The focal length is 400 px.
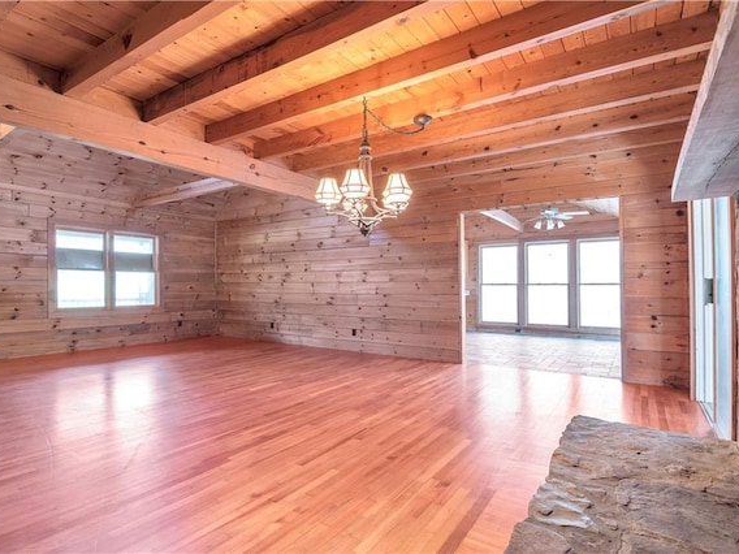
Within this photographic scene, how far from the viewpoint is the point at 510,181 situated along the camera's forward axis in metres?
5.28

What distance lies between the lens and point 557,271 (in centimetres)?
932

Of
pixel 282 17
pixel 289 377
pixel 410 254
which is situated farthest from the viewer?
pixel 410 254

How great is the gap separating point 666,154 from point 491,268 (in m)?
5.88

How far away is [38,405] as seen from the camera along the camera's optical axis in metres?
3.53

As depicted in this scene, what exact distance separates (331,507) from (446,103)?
3.11m

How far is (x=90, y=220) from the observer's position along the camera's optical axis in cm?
665

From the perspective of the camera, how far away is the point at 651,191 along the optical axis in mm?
4484

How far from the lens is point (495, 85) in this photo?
3.18 metres

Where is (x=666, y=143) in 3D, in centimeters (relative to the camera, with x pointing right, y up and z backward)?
(316, 142, -434)

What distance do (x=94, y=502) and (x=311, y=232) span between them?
537cm

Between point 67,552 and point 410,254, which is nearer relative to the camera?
point 67,552

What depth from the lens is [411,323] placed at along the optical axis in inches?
235

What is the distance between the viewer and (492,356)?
6233 mm

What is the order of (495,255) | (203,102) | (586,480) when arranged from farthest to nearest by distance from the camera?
(495,255), (203,102), (586,480)

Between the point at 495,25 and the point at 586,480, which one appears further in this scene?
the point at 495,25

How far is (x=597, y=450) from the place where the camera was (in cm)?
245

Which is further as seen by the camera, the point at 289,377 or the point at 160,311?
the point at 160,311

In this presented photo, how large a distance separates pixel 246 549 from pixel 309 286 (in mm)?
5478

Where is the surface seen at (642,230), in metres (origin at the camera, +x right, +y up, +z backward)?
(3.04, 0.52, -4.54)

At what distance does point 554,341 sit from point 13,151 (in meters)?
9.43

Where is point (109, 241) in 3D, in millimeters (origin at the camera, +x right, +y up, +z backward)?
(-4631, 638, -6947)

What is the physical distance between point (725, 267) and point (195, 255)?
26.7 feet
